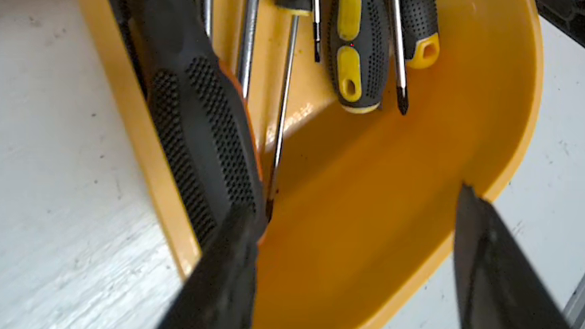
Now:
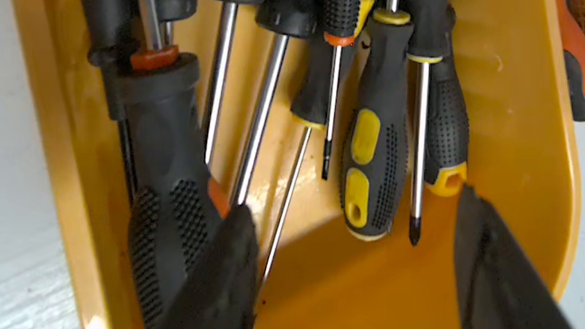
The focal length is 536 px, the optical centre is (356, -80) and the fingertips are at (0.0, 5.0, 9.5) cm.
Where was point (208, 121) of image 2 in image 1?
[204, 18]
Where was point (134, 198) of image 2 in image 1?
[149, 87]
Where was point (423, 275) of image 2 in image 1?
[412, 143]
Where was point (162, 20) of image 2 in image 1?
out of view
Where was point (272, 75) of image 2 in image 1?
out of view
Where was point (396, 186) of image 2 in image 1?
[382, 59]
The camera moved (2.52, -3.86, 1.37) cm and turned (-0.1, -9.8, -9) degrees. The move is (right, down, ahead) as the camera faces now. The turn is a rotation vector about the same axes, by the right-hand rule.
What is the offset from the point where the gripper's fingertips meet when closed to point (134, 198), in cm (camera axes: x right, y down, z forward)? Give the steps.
Match in image 1: (149, 87)
Lens distortion: small
Corrected for the turn = (149, 87) rotated by (0.1, 9.8, 9) degrees = (227, 52)
Shift in y = 52 - 198 = -146 px
Pixels from centre = 52 - (-80) = 132 px
Depth = (focal length × move down - pixels from centre × move ahead) / shift = (536 × (-3.86) - 132 × 1.37) / (-146) = (-2068.96 - 180.84) / (-146) = -2249.8 / (-146) = 15.4 cm
Right of the camera ≈ -6.4 cm
Down from the camera ≈ 7.5 cm
Offset = (right, down, depth) - fingertips = (-6.4, 7.5, 15.4) - (0.0, 5.0, 9.5) = (-6.4, 2.5, 5.9) cm
If I closed now, would that point be between the fingertips? no
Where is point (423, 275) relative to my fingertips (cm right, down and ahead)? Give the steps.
Match in image 1: (412, 143)
Lens distortion: small
Corrected for the turn = (412, 143) rotated by (0.1, 9.8, 9) degrees = (470, 162)
Shift in y = 162 - 275 = -113 px
Pixels from centre = 162 - (-80) = 242 px
Depth = (focal length × move down - pixels from centre × move ahead) / shift = (536 × (-3.86) - 242 × 1.37) / (-113) = (-2068.96 - 331.54) / (-113) = -2400.5 / (-113) = 21.2 cm
Right of the camera ≈ 2.6 cm
Down from the camera ≈ 13.1 cm
Offset = (right, down, depth) - fingertips = (2.6, 13.1, 21.2) - (0.0, 5.0, 9.5) = (2.6, 8.1, 11.7) cm
If I closed now, would that point be between the fingertips? no
